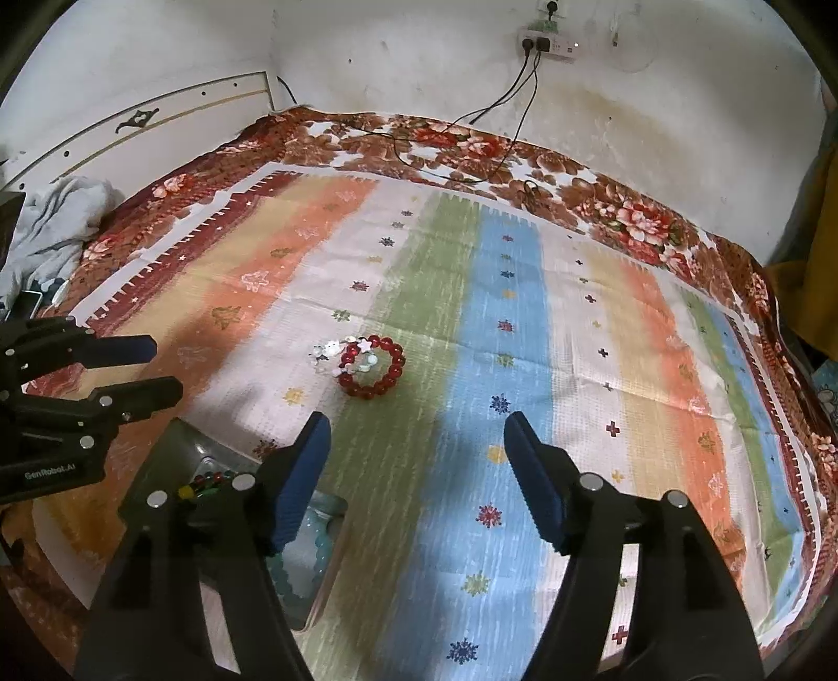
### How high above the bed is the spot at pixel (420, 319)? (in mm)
It's 0 mm up.

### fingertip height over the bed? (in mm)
The tips are 142 mm up.

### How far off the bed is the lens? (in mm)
It's 262 mm up.

